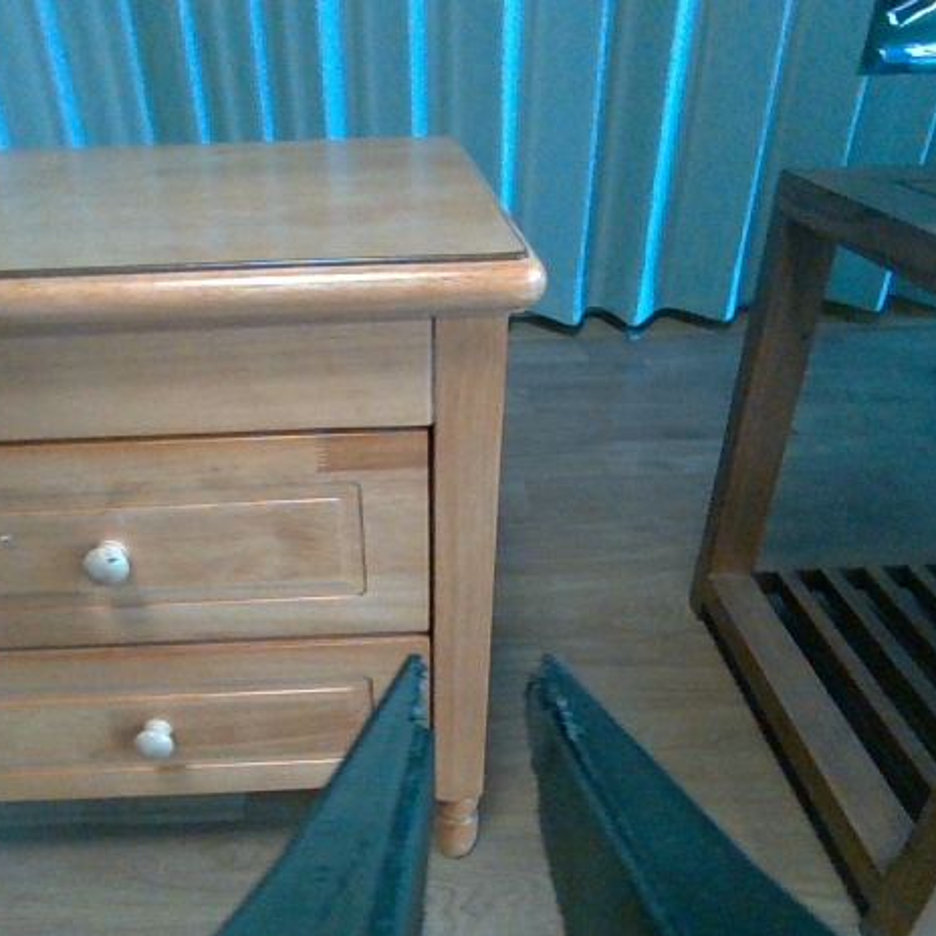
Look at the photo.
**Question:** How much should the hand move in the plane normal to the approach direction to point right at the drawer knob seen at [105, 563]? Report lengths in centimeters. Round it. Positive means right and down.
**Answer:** (-17, 19)

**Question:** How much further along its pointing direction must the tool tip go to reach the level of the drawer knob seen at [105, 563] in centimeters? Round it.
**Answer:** 29

